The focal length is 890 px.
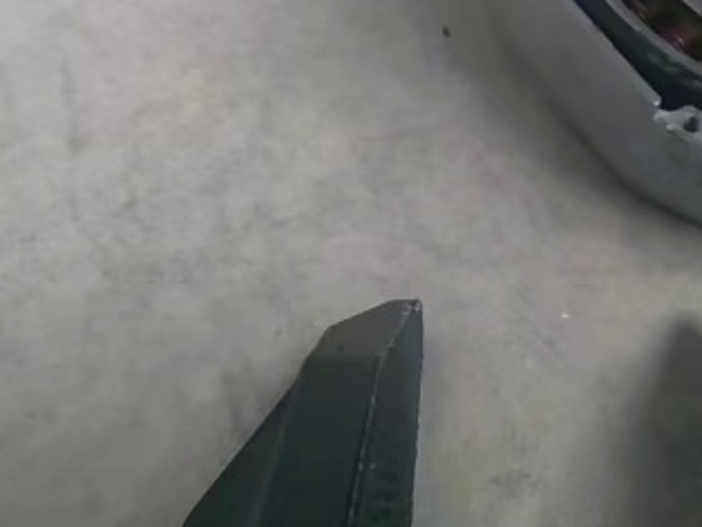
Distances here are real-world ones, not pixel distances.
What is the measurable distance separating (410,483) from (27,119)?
0.067 m

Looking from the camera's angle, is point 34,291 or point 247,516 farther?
point 34,291

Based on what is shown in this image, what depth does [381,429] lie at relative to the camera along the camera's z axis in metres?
0.083

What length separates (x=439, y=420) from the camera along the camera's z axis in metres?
0.083

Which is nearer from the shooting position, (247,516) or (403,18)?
(247,516)

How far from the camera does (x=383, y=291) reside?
0.093 meters

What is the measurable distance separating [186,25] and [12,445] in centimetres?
5.6

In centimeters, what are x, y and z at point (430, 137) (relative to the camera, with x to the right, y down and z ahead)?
(1.0, -1.5, 10.5)

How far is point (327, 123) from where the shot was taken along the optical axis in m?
0.107

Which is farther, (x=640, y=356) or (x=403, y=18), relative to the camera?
(x=403, y=18)

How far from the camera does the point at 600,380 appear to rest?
8.4cm

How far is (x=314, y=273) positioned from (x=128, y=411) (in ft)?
0.075

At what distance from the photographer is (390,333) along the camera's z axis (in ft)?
0.328

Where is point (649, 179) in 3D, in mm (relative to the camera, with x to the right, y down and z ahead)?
(31, -9, 89)

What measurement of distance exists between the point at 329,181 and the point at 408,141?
11mm

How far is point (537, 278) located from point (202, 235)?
3.7 centimetres

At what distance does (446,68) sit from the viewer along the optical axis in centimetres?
11.0

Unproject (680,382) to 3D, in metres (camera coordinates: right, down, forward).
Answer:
(0.031, 0.011, 0.081)

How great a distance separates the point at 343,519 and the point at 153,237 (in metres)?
0.044

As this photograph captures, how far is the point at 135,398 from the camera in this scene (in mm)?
88

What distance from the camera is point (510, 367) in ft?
0.284
